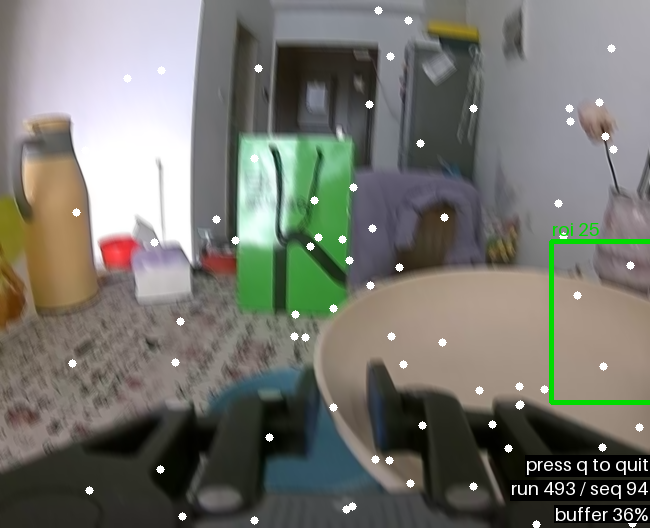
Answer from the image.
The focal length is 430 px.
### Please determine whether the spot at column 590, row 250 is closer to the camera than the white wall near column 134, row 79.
yes

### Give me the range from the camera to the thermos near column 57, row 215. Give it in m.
roughly 0.60 meters

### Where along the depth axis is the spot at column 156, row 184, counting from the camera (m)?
roughly 2.97 meters

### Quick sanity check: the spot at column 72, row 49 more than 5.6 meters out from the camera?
no

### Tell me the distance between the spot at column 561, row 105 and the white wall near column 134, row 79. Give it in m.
roughly 2.82 meters

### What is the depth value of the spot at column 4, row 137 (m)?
roughly 2.97 meters

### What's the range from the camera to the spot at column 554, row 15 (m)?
roughly 1.58 meters

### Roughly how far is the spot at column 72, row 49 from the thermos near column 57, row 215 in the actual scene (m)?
roughly 3.15 meters

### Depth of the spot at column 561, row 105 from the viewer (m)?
roughly 1.63 meters

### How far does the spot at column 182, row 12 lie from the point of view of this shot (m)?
roughly 2.57 meters

